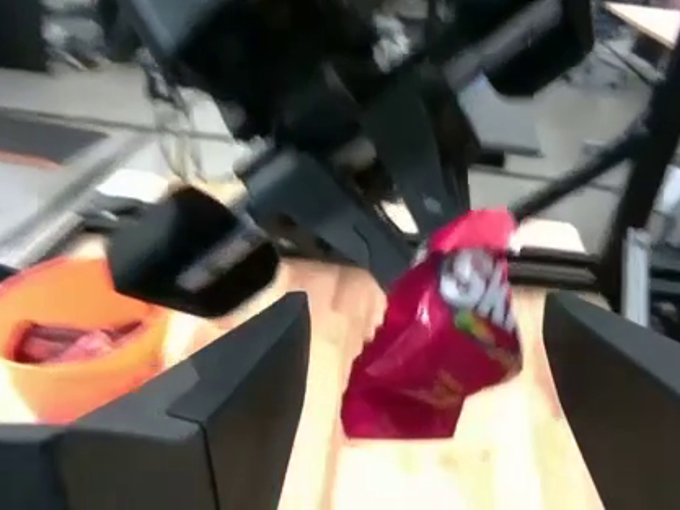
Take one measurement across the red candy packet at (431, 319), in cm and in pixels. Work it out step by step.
True size: about 5.1 cm
Opposite edges: (431, 238), (431, 437)
Apparent size = 437 - 238 = 199 px
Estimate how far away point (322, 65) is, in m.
0.170
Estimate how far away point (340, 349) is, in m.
0.589
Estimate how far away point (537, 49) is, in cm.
18.5
